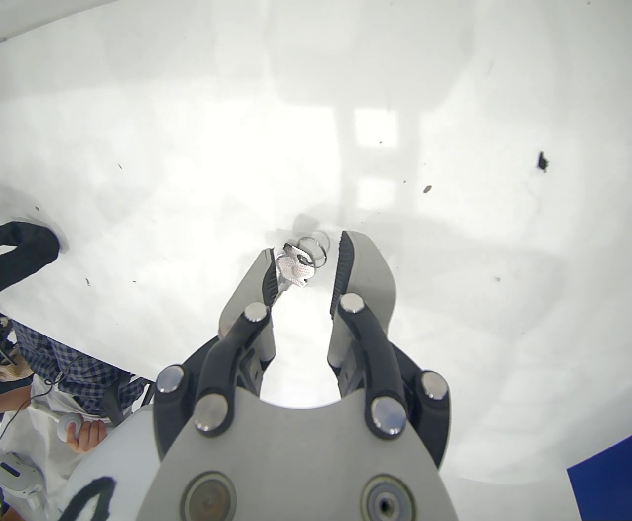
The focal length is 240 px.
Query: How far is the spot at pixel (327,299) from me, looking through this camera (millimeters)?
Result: Roughly 158 mm
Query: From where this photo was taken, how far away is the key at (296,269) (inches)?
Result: Roughly 5.6 in
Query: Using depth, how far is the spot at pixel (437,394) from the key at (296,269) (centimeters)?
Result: Roughly 9.5 cm
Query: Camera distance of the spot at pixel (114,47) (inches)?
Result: Roughly 4.1 in
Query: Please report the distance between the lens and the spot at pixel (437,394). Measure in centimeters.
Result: Roughly 6.5 cm
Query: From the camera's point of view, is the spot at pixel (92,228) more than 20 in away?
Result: No
